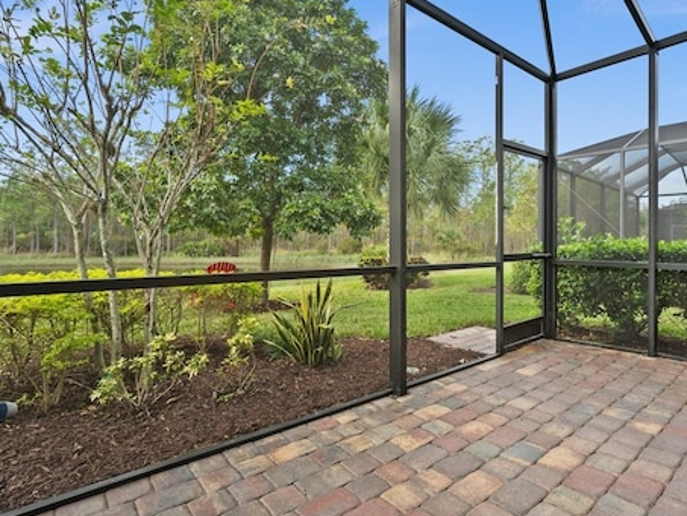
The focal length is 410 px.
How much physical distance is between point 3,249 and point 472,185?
3882 mm

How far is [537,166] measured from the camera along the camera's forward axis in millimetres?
4152

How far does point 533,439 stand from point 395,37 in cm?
269

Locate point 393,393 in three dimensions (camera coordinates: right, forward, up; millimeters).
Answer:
(373, 2880, -959)

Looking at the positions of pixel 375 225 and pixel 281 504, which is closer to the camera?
pixel 281 504

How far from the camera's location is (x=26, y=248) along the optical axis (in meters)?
2.56

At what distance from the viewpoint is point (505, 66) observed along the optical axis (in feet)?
11.9

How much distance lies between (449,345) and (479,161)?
2.03 meters

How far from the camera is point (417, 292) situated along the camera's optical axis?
556 cm

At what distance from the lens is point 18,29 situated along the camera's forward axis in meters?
2.29

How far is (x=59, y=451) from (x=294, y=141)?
9.23ft

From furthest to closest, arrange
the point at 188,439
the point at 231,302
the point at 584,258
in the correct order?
the point at 584,258 > the point at 231,302 > the point at 188,439

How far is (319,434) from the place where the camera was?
234 cm

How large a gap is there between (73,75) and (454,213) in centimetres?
351

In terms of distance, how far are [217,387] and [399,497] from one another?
1.63 meters

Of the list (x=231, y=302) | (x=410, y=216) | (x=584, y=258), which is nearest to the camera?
(x=231, y=302)

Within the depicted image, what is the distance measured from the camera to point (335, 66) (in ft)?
13.0

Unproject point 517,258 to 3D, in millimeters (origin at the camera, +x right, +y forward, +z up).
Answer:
(1741, 3831, -6)

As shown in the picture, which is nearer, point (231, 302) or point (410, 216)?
point (231, 302)

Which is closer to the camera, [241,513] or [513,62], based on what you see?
[241,513]

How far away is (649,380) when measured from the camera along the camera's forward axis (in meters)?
2.91

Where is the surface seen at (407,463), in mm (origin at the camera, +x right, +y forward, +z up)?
(322, 1974, -997)

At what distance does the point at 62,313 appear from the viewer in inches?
102
